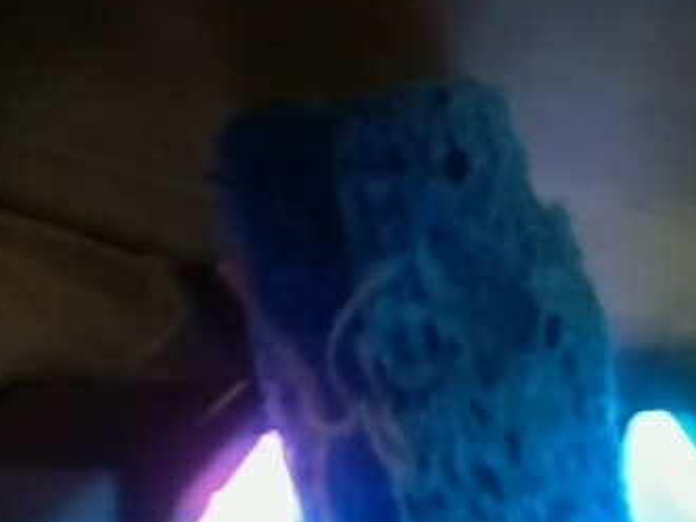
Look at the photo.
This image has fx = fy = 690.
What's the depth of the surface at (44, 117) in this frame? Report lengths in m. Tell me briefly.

From where the picture was taken, the surface at (44, 117) is about 0.064 m away.

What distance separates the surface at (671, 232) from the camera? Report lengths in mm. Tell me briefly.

The estimated depth of the surface at (671, 232) from the camera is 64 mm.

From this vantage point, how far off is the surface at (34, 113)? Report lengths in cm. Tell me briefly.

From the lens, the surface at (34, 113) is about 6.4 cm away.

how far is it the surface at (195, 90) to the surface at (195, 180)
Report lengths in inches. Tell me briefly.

A string stretched from the surface at (195, 90) to the surface at (195, 180) would measure 0.3 in.

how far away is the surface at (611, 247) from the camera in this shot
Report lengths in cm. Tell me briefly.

In this image, the depth of the surface at (611, 247) is roughly 6.4 cm.

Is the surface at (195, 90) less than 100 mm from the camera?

Yes.

